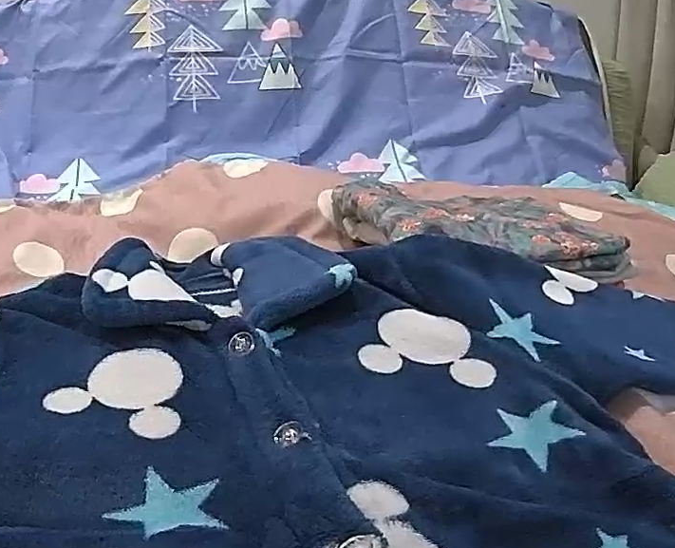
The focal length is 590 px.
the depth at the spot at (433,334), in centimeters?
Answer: 39 cm
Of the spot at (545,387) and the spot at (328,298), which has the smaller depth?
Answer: The spot at (545,387)
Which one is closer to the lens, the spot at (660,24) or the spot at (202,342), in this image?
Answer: The spot at (202,342)
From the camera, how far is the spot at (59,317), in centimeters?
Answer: 37 cm
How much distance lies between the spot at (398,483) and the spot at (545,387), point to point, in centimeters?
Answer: 13 cm
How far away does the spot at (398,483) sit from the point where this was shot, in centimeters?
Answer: 26 cm
